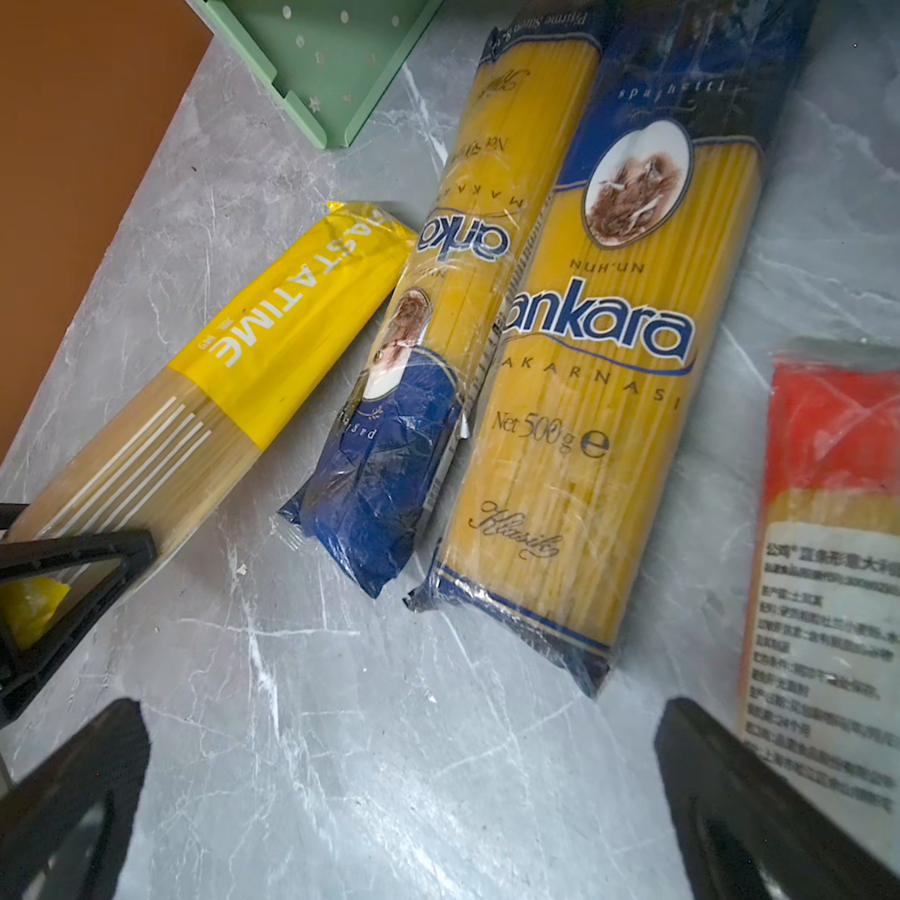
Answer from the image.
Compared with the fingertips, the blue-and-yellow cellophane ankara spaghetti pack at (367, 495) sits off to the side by 1.5cm to the left.
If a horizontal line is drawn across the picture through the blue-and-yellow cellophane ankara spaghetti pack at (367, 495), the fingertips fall below it.
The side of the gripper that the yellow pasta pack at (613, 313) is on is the right.
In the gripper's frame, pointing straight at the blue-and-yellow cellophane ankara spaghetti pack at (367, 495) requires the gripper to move down.
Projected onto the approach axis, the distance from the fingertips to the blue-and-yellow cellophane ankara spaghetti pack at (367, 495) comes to 11.8cm.
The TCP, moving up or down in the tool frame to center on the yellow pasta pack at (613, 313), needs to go 4.1cm up.
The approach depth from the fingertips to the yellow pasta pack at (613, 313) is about 12.3cm.
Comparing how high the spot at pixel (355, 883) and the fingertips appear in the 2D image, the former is lower.
